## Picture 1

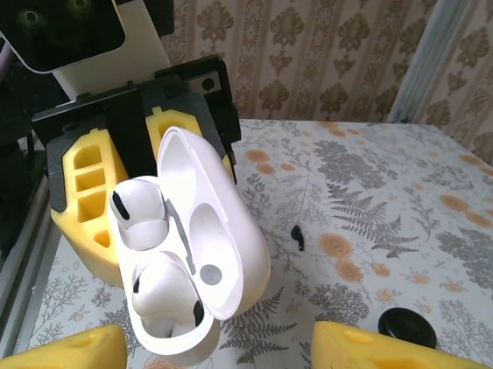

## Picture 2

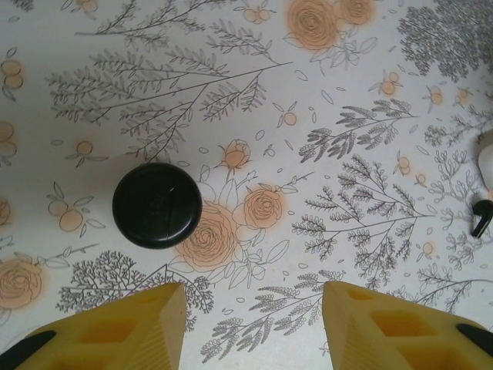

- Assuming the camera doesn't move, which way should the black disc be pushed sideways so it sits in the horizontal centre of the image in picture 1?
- left
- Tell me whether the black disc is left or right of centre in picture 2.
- left
